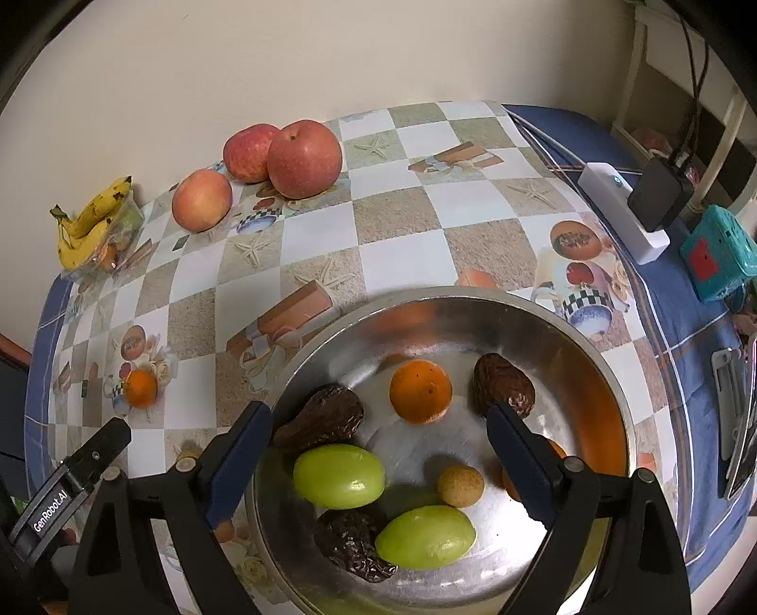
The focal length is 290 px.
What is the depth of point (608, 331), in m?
0.169
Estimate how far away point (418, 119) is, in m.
0.289
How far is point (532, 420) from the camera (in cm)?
15.8
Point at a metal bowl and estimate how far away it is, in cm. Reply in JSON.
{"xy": [450, 325], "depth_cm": 17.6}
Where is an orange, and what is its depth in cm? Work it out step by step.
Pixel: (421, 387)
Edges: (408, 421), (432, 362)
Size in the image = √((432 - 408)² + (421 - 362)²) = 64 px
Real size ≈ 3.5 cm
Depth = focal length · real size / size in the image = 290 · 3.5 / 64 = 15.9 cm
